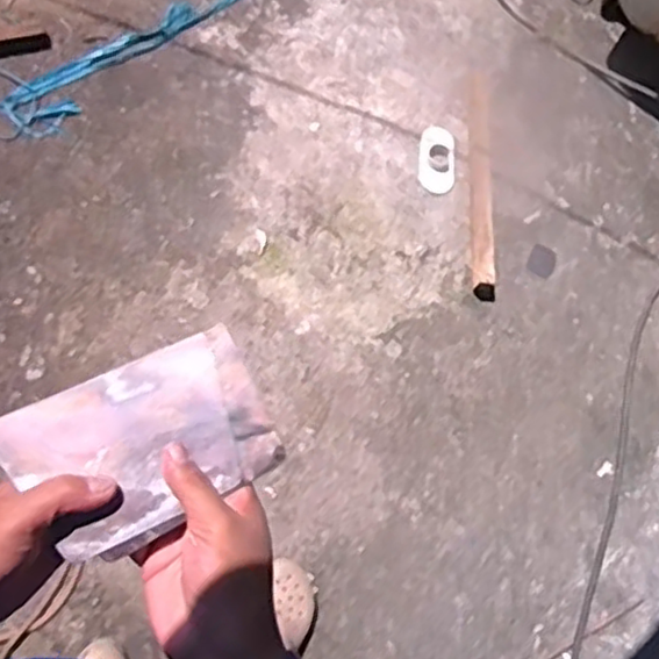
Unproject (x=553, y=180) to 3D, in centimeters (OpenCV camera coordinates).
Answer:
(52.6, -34.9, 184.9)

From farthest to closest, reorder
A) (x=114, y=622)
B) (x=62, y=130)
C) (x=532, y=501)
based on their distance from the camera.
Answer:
(x=62, y=130)
(x=532, y=501)
(x=114, y=622)

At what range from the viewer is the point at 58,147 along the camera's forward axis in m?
1.821

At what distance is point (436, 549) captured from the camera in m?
1.601

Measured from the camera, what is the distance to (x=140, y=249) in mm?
1738

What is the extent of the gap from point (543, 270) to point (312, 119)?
661mm

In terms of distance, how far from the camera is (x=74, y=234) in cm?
173.1

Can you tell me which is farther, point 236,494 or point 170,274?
point 170,274

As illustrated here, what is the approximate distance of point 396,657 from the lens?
1527 mm

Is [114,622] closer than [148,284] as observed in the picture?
Yes

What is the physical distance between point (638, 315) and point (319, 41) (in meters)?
1.033

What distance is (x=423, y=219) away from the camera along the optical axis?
71.60 inches

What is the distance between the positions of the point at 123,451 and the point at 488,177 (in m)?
1.531

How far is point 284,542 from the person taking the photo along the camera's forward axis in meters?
1.543

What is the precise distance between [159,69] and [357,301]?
0.788 meters

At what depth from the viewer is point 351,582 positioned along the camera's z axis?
5.077ft

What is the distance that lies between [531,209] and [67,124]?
44.15 inches

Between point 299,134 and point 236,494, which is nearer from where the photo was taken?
point 236,494

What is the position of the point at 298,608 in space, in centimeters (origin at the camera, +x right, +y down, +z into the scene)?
(-5.9, 52.6, 146.4)

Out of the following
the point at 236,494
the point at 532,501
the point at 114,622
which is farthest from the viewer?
the point at 532,501

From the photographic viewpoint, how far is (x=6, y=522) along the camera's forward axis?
1.422 ft

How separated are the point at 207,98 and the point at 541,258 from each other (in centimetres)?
89.7

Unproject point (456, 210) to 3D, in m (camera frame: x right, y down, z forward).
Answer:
(0.296, -0.277, 1.833)
